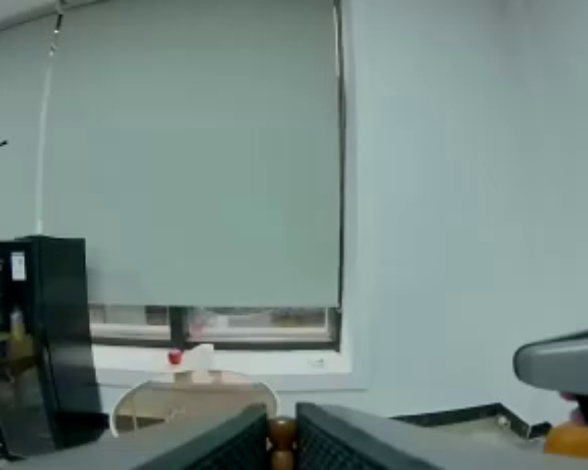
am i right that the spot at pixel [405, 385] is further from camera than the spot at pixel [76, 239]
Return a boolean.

True

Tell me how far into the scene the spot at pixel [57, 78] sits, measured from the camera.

1.48 meters.

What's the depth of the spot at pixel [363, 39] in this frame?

1.42 meters.

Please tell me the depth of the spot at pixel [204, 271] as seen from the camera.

1.56 meters.

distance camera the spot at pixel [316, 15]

1.61 meters.

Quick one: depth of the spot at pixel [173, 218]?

1.55 meters.

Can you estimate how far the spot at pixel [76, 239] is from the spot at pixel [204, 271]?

0.65 meters.

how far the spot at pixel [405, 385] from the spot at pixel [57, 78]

2.67 meters.

